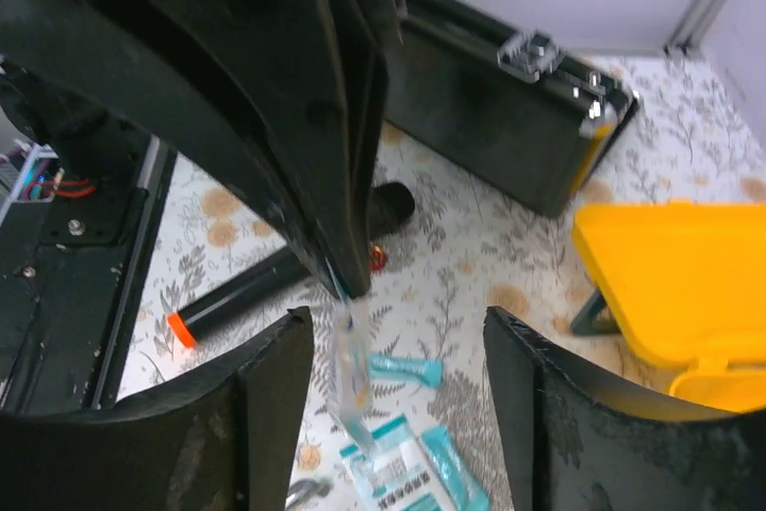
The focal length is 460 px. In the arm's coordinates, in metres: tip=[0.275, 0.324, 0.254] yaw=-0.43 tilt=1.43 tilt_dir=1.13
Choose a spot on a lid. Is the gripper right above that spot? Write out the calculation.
Lid: pixel (719, 277)
Where the gripper would land: (375, 450)
Gap right in the image: about 0.278 m
Gap up in the image: about 0.125 m
Image right, in the arm's axes = (cos(yaw), sin(yaw)) = (cos(-0.43), sin(-0.43)) = (0.909, -0.417)
Image up, in the arm's axes = (-sin(yaw), cos(yaw)) = (0.417, 0.909)
Move = gap right * image right + gap up * image up = 0.278 * (0.909, -0.417) + 0.125 * (0.417, 0.909) = (0.305, -0.002) m
Goal = tip + move = (0.275, 0.324) + (0.305, -0.002) = (0.580, 0.322) m
Length of the move = sqrt(0.305^2 + (-0.002)^2) = 0.305 m
Lined up (within 0.02 m)? 0.305 >= 0.02, so no
